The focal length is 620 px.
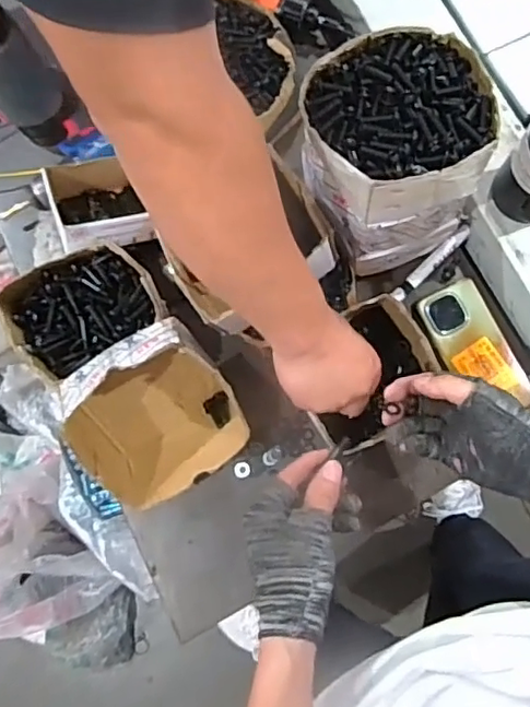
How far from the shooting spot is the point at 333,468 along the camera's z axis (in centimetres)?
52.4

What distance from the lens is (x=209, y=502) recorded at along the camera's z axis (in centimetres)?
72.0

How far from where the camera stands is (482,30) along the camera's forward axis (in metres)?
0.730

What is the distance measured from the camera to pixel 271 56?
71.6 centimetres

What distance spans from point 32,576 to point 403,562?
0.677 meters

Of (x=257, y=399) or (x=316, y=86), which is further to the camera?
(x=257, y=399)

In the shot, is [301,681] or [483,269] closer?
[301,681]

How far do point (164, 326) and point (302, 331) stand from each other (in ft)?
0.559

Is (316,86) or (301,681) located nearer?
(301,681)

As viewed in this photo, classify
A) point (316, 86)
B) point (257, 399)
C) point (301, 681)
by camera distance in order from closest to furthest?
point (301, 681), point (316, 86), point (257, 399)

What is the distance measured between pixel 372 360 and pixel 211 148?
0.281m

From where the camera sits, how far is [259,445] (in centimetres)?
72.3

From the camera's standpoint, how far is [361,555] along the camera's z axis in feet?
4.194

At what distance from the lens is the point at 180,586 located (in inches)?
27.98

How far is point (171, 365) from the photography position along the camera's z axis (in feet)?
2.305

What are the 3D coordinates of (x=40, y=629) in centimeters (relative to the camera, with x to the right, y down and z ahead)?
(-36.8, 45.3, 117.9)

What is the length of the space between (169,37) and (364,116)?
0.668 feet

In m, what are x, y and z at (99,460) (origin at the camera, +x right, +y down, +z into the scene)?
(-0.160, 0.099, 0.668)

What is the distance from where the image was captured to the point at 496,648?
461 mm

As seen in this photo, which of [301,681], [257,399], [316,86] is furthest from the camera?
[257,399]

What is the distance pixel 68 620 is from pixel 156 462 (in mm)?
628

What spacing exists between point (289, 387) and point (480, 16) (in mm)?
553

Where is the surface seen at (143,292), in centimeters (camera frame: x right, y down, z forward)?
(-12.6, -7.5, 69.0)
